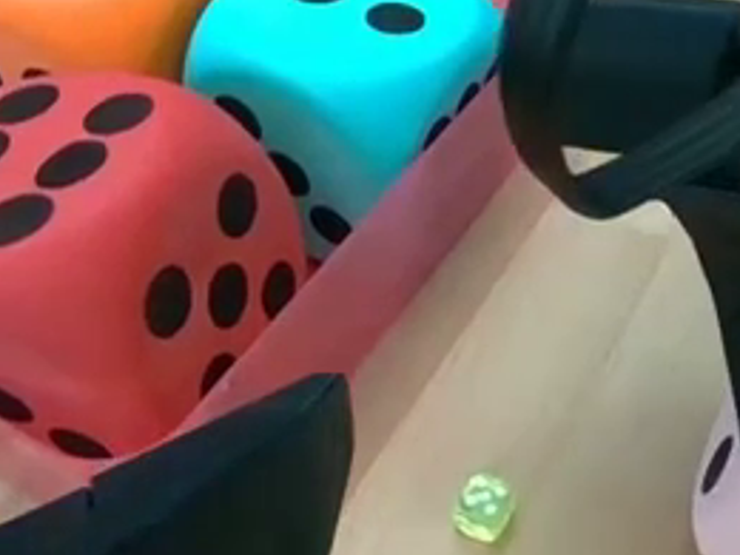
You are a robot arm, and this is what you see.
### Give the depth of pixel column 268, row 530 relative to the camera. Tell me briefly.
9.2 centimetres.

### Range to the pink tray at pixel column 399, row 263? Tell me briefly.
Maybe 29.0 centimetres.

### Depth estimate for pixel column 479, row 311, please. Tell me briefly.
It's about 31.1 centimetres away.

